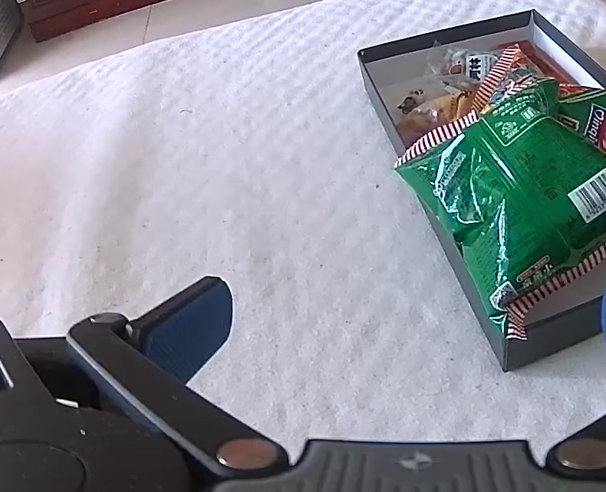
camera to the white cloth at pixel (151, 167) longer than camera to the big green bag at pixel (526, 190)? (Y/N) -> Y
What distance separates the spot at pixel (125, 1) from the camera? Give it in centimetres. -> Somewhere near 187.3 centimetres.
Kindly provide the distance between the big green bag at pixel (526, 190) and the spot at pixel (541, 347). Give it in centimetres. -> Just about 8.8 centimetres.
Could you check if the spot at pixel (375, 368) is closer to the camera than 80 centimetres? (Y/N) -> Y
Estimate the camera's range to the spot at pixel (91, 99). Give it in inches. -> 23.5 inches, roughly.
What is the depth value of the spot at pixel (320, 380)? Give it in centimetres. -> The spot at pixel (320, 380) sits about 32.3 centimetres away.
